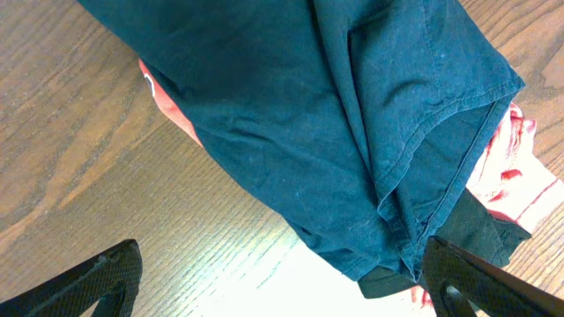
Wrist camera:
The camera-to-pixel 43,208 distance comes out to twenty-four centimetres.
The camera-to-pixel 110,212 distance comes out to twenty-four centimetres.
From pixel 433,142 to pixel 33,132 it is thirty-four centimetres.
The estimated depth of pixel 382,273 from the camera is twenty-five centimetres.
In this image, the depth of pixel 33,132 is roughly twenty-four centimetres.
